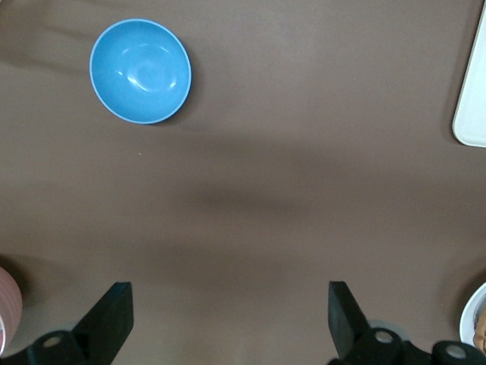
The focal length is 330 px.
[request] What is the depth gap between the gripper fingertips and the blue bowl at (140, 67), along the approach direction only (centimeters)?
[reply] That'd be 32.4 cm.
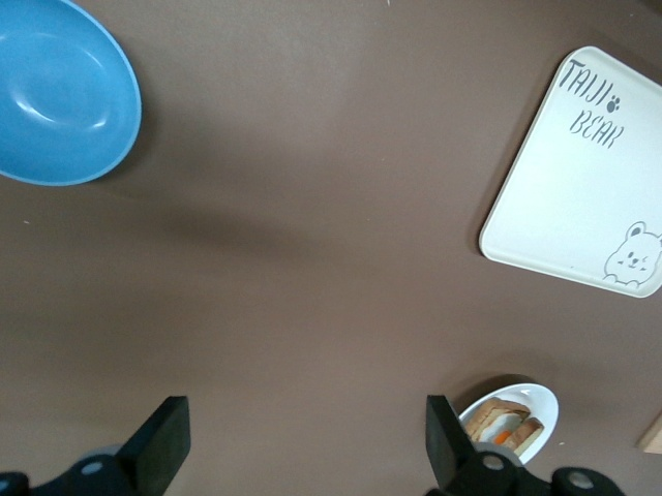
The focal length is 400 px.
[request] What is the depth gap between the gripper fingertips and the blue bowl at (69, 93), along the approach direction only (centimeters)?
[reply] That'd be 17.1 cm.
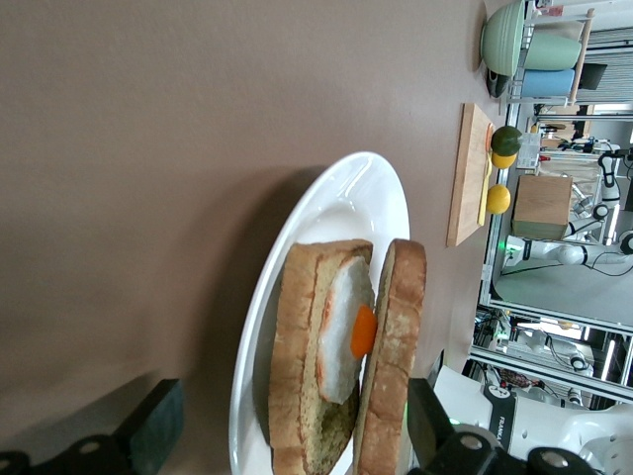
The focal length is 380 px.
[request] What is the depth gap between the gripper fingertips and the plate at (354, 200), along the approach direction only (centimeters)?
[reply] That'd be 9.3 cm.
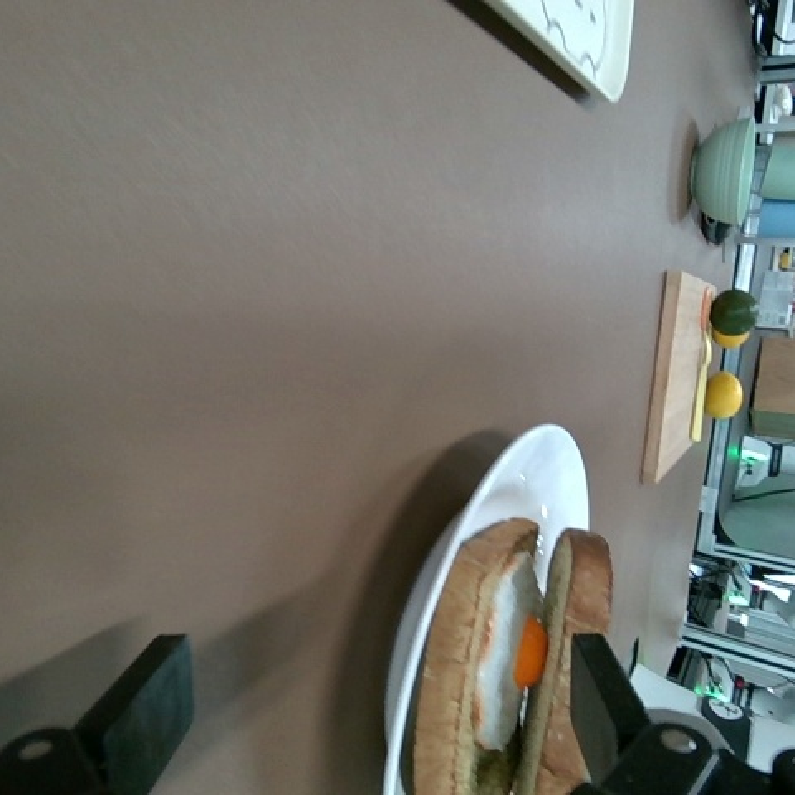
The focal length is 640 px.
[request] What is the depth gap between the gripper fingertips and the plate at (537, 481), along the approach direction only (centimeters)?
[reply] That'd be 17.6 cm.
